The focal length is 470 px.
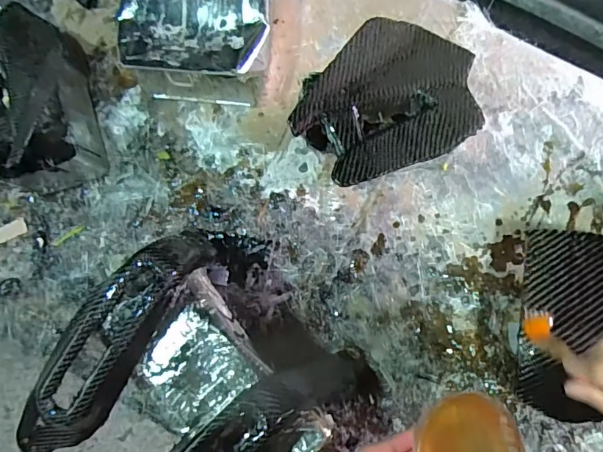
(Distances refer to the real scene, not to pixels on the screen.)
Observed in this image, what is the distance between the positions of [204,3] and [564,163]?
48.4 cm

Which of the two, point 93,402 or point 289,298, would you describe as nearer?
point 93,402

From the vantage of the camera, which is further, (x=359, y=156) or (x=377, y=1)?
(x=377, y=1)

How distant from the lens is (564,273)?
1.431 feet

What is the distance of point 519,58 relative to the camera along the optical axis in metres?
0.613

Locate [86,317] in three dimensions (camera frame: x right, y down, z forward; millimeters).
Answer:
(-185, 79, 417)

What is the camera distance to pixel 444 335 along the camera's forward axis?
1.853 ft

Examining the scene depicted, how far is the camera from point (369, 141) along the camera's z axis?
1.531 feet

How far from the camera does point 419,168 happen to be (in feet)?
1.996

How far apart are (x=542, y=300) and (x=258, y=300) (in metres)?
0.332

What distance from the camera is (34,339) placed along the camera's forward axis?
0.614 meters

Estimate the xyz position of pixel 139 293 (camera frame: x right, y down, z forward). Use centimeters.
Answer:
(-14.8, 6.3, 44.1)

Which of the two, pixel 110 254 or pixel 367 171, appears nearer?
pixel 367 171

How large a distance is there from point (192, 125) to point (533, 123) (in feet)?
1.479

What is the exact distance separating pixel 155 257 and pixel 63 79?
328 millimetres

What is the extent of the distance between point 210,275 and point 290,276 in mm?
102

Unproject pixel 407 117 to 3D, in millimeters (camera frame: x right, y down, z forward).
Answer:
(110, -111, 477)

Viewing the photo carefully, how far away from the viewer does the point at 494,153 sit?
0.593 metres

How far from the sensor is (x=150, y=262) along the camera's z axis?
1.346ft

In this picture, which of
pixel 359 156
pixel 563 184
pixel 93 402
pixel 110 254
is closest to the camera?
pixel 93 402

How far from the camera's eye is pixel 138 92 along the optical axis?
26.41 inches

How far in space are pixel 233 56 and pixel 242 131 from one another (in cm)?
10.7

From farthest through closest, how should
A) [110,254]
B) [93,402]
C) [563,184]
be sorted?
[110,254]
[563,184]
[93,402]
